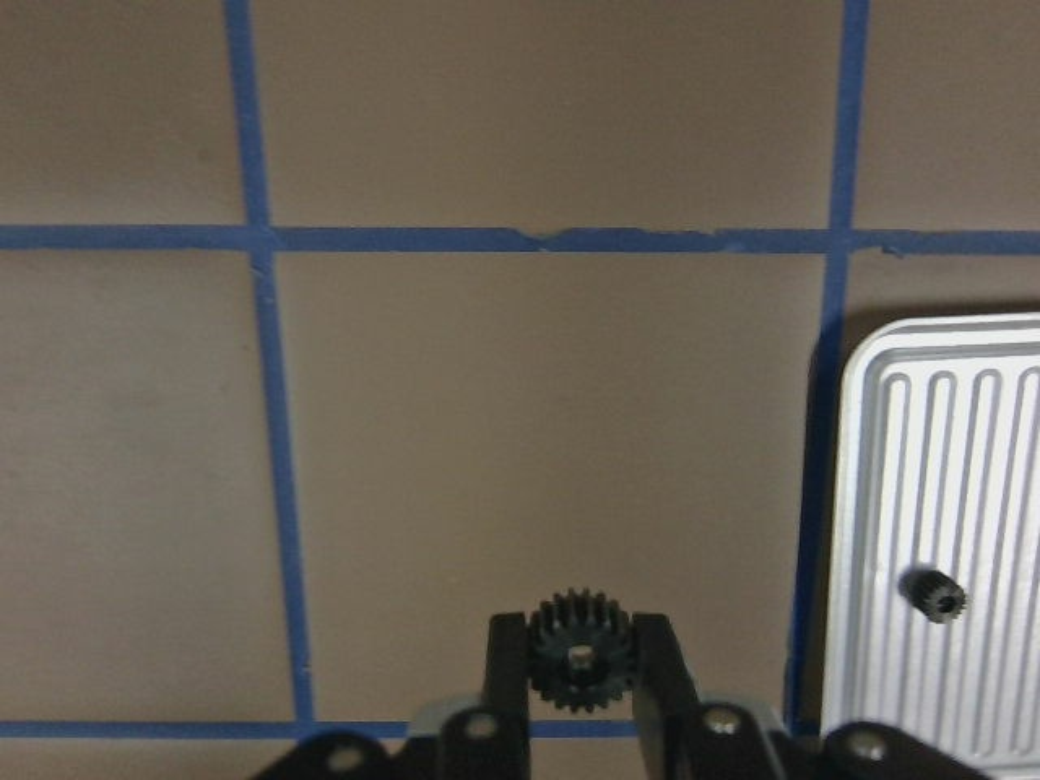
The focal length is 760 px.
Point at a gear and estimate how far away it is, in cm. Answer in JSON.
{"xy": [582, 657], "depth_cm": 13.9}
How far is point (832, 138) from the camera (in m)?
0.305
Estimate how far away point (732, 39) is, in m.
0.294
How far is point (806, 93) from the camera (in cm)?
30.0
